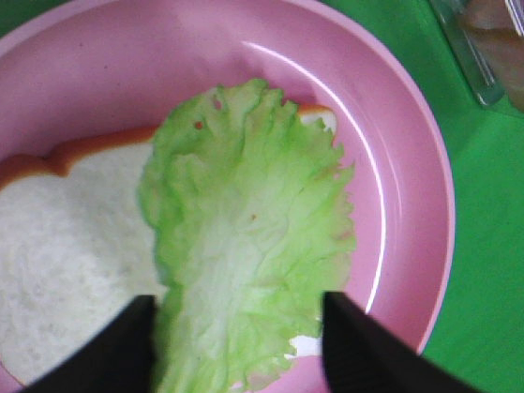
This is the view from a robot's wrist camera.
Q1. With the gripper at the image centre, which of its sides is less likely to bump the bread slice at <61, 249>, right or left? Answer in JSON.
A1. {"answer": "right"}

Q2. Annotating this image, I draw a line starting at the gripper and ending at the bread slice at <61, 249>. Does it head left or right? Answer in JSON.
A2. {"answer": "left"}

